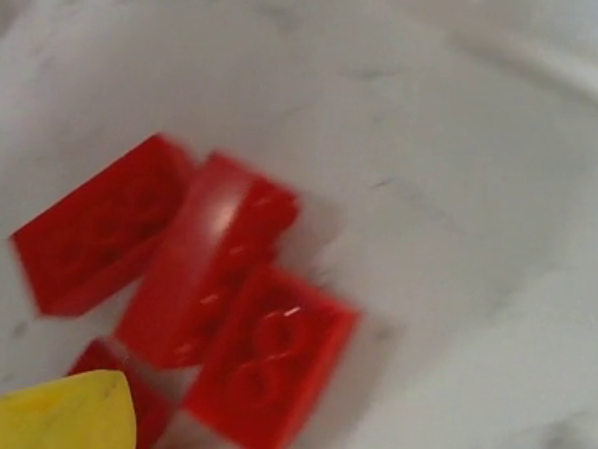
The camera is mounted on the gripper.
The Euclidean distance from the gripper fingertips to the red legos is 0.103 meters.
